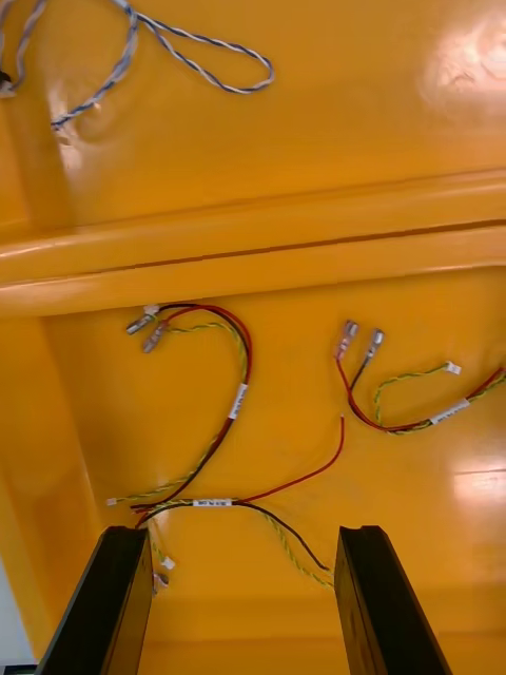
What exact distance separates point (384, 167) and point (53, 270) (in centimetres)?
16.4

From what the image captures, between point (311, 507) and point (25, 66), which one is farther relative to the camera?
point (311, 507)

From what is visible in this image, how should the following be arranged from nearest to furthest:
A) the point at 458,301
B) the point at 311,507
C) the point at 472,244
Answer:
the point at 472,244 < the point at 458,301 < the point at 311,507

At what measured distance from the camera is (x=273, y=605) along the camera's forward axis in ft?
0.96

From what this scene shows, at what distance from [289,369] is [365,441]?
0.07 meters

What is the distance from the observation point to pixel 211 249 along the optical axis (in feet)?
0.53

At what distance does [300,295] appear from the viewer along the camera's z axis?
229mm

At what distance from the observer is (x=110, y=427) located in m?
0.26

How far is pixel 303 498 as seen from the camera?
0.27 metres

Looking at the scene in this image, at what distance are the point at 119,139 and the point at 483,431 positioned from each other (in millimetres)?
263

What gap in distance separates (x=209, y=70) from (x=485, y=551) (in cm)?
33.2

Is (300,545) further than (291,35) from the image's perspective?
Yes

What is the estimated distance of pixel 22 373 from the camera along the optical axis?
22.2cm

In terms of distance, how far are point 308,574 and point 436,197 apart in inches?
9.98

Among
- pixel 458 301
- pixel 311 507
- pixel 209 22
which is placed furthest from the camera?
pixel 311 507

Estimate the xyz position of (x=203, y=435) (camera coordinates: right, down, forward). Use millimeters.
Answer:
(-25, 60, 257)

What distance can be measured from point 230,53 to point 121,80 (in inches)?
2.15

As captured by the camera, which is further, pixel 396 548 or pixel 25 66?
pixel 396 548

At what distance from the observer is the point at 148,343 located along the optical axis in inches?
9.34

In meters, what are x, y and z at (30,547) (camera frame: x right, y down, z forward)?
(-0.111, 0.109, 0.213)

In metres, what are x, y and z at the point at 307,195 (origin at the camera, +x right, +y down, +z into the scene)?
(0.032, -0.072, 0.211)

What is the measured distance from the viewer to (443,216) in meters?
0.15

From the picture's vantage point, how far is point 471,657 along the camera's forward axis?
0.28 m
